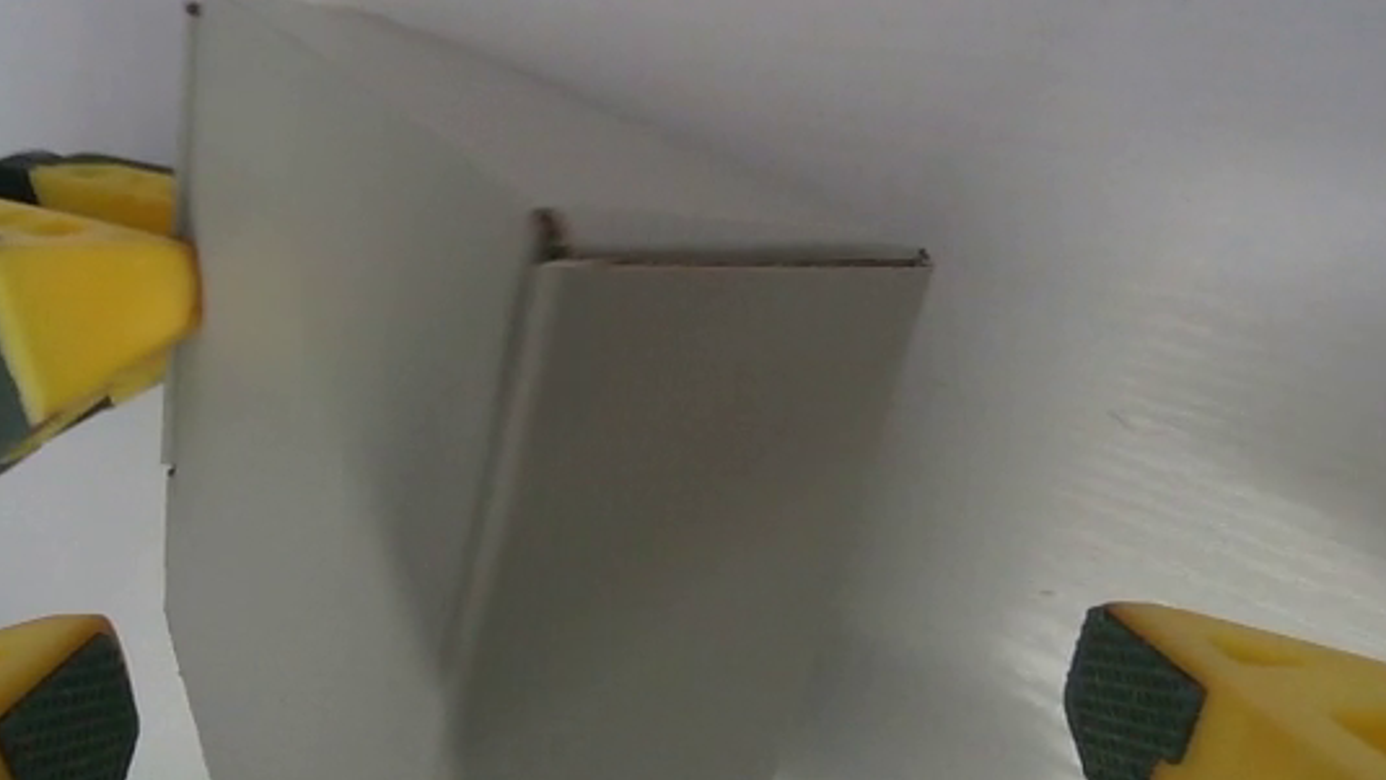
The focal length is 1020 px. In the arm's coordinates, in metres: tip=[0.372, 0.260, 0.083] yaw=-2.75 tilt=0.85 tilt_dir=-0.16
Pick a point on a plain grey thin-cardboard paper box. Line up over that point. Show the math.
Plain grey thin-cardboard paper box: pixel (529, 387)
Spot straight below the gripper: (606, 660)
Gap right in the image ≈ 0.006 m, after correcting for the viewing angle (in raw pixels, the point is left of the landing spot)
Gap up in the image ≈ 0.028 m
Image right, in the arm's axes = (cos(yaw), sin(yaw)) = (cos(-2.75), sin(-2.75)) = (-0.924, -0.382)
Image up, in the arm's axes = (-sin(yaw), cos(yaw)) = (0.382, -0.924)
Move = gap right × image right + gap up × image up = 0.006 × (-0.924, -0.382) + 0.028 × (0.382, -0.924) = (0.005, -0.028) m
New position = tip + move = (0.372, 0.260) + (0.005, -0.028) = (0.377, 0.232) m
Distance to move = √(0.005² + (-0.028)²) = 0.028 m
Already lined up (within 0.02 m)? 0.028 ≥ 0.02, so no
